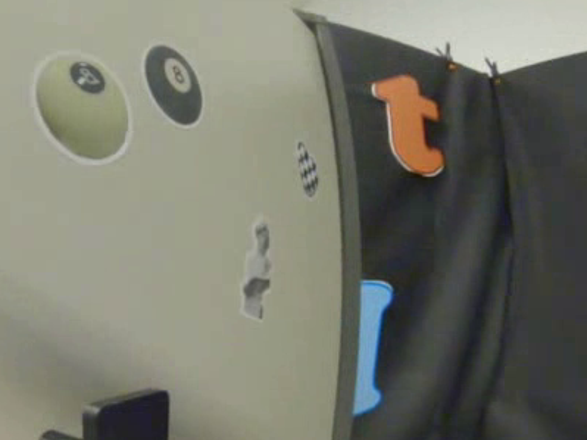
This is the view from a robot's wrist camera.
Looking at this photo, what's the depth of the spot at pixel 474,348? Report lengths in cm.

112.2

Where along the depth axis is the spot at pixel 493,130, counting from the camera? Report lengths in cm.

124.6

I want to know how far the spot at pixel 418,323 is from the spot at pixel 474,348. Report lengths in cm.

19.7

Distance, the spot at pixel 420,252 to the spot at pixel 493,130? Report lengths in cm.

49.4

